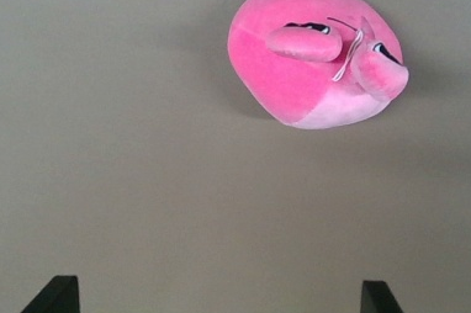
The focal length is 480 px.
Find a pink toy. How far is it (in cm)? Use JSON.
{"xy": [316, 56], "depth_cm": 38.9}
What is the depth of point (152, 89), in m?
0.595
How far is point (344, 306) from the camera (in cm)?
66.5
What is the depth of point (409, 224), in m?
0.622
